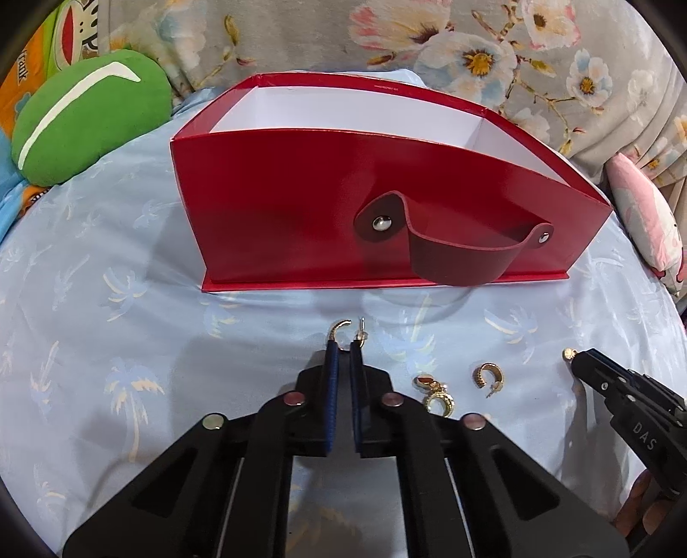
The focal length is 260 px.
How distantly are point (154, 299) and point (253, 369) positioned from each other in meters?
0.08

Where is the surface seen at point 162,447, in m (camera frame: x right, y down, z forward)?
(-0.083, 0.077, 0.081)

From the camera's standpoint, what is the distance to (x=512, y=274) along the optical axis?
0.18 meters

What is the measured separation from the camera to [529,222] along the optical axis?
136 millimetres

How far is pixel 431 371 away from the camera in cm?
12.6

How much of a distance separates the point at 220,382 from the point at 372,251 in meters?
0.10

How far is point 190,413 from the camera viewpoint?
9.5cm

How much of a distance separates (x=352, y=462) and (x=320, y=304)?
85mm

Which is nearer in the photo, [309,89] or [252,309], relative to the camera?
[252,309]

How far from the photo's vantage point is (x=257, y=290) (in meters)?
0.15

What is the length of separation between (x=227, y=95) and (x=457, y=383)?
0.798 feet

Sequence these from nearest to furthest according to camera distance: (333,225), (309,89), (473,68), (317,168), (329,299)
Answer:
(317,168)
(333,225)
(329,299)
(309,89)
(473,68)

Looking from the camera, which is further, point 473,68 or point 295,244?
point 473,68

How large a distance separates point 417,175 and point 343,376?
98 millimetres

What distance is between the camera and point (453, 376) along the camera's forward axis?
4.90 inches

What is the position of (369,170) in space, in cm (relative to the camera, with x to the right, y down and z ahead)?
(1.1, -4.5, 10.3)

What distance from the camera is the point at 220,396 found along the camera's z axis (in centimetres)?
10.4

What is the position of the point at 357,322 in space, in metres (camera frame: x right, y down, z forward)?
(0.007, 0.024, 0.140)

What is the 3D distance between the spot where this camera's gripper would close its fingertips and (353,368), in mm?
31

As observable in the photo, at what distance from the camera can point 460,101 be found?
0.28 meters

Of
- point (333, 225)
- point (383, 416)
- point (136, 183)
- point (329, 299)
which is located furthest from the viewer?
point (136, 183)

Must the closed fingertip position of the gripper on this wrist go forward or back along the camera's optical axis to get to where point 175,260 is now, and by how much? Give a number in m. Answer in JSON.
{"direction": "forward", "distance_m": 0.023}

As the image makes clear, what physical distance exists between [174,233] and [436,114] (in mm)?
340

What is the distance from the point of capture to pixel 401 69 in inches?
14.12

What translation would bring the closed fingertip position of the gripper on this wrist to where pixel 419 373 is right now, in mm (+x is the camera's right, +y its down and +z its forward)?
(39, 13, -6)

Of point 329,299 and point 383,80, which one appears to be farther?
point 383,80

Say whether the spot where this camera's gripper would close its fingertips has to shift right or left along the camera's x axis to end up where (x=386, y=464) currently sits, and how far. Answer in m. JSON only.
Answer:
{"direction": "right", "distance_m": 0.019}
